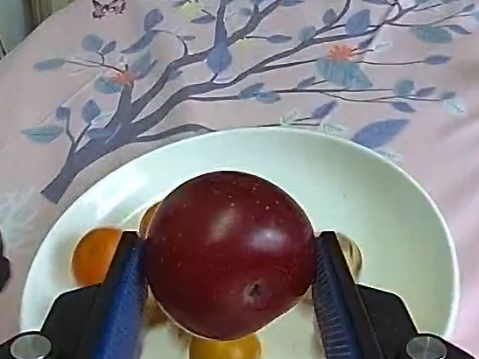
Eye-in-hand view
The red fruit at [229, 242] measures 3.8 centimeters across.
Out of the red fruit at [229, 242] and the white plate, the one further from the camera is the white plate.
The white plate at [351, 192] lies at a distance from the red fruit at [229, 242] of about 26.0 centimeters.
